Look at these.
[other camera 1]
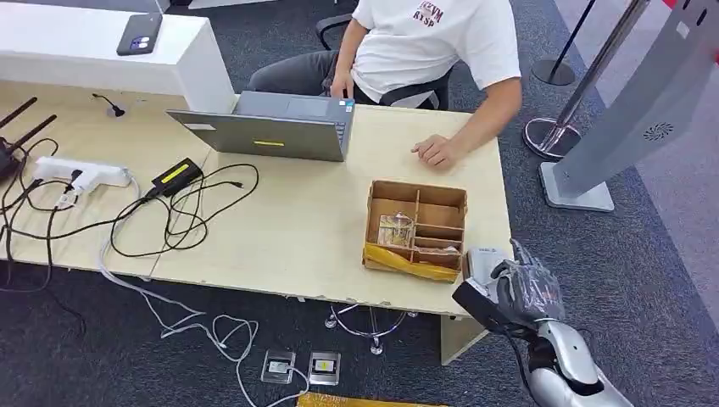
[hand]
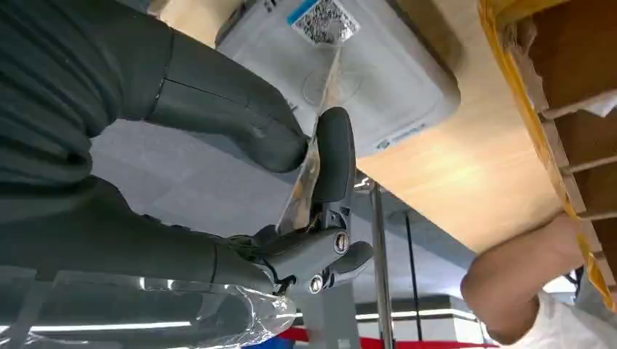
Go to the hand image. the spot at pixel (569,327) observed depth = 52.0cm.
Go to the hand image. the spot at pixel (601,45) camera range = 11.6cm.
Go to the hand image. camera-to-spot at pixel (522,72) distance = 10.3cm.
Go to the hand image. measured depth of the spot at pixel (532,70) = 10.3cm.
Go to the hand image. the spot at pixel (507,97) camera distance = 22.8cm.
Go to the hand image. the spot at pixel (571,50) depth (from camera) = 12.0cm.
